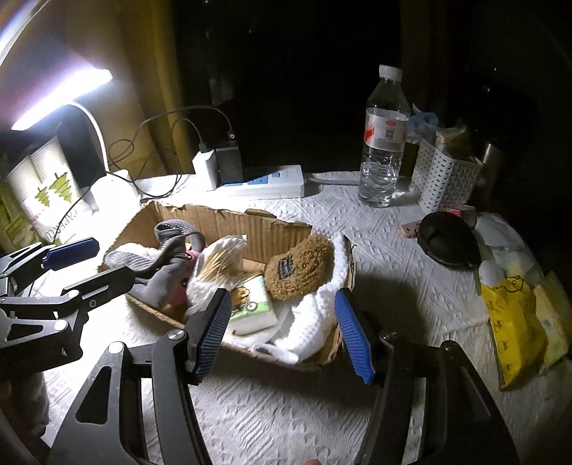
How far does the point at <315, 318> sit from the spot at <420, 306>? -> Close to 15.4 cm.
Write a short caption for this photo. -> Robot grippers reach toward an open cardboard box of soft items on a cluttered, lamp-lit table.
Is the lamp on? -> Yes, it's lit.
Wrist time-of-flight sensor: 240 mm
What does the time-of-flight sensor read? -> The time-of-flight sensor reads 240 mm.
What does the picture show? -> A table with a white patterned cover holds a cardboard box of mixed items, a clear bottle, a lit lamp, a white basket and a yellow packet, with black robot arms in the foreground.
